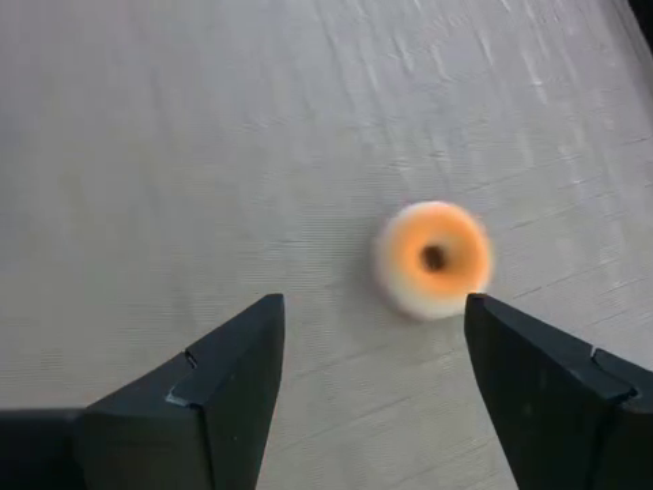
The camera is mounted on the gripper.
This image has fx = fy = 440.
Prompt: Depth reading at the surface at (319, 219)? Tell me briefly.
Response: Maybe 0.195 m.

Prompt: please estimate depth for the tiny orange donut at (431, 259)
Tell me briefly.
Response: Estimated at 0.187 m.

Prompt: how far between the tiny orange donut at (431, 259) and the surface at (306, 459)
Tell me briefly.
Response: approx 0.096 m

Prompt: What is the distance between the surface at (317, 196) and the surface at (308, 34), measured point to point? Tell me briefly.
Response: Around 0.080 m.

